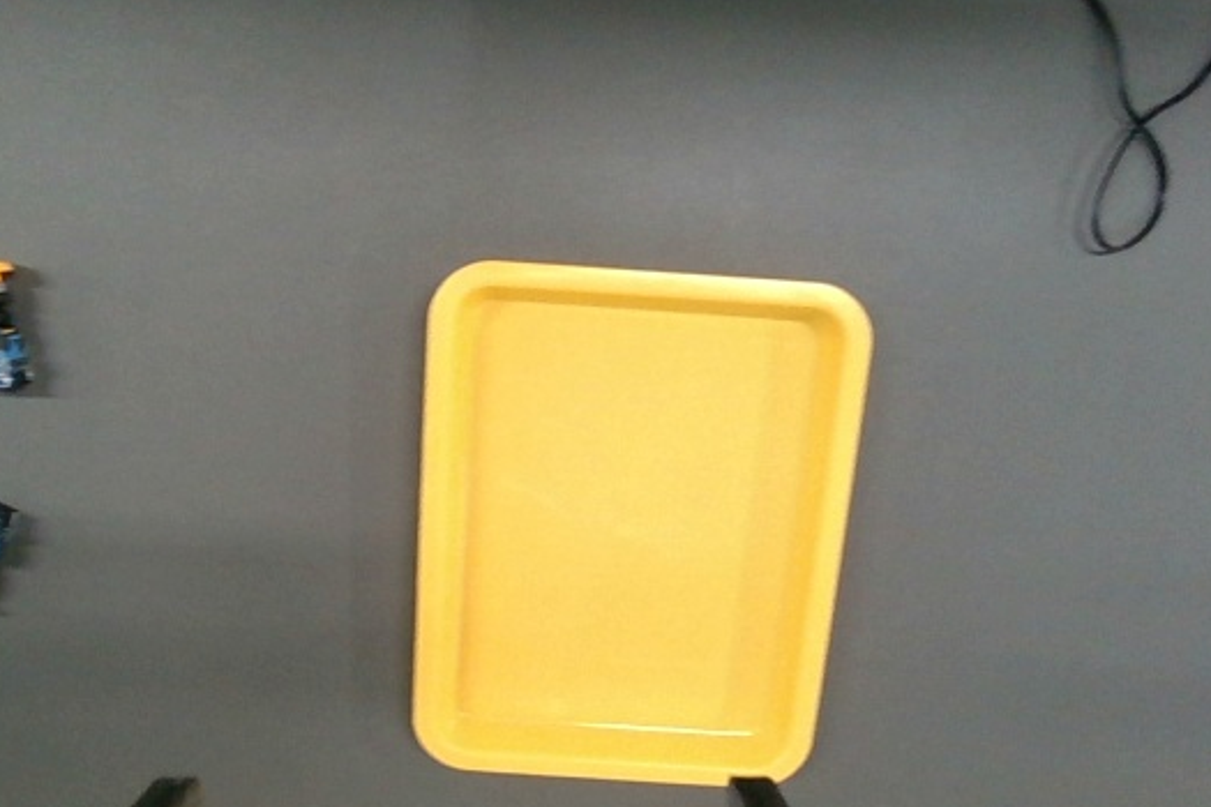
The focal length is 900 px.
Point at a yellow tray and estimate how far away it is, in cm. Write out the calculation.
Position in the image: (642, 434)
Endpoints: (618, 777), (654, 273)
Size in the image = √((654 - 618)² + (777 - 273)²) = 505 px
True size ≈ 33.2 cm
Distance = focal length × true size / size in the image = 900 × 33.2 / 505 = 59.2 cm
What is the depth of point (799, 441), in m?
0.57
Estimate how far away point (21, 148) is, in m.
0.55
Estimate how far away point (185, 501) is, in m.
0.60
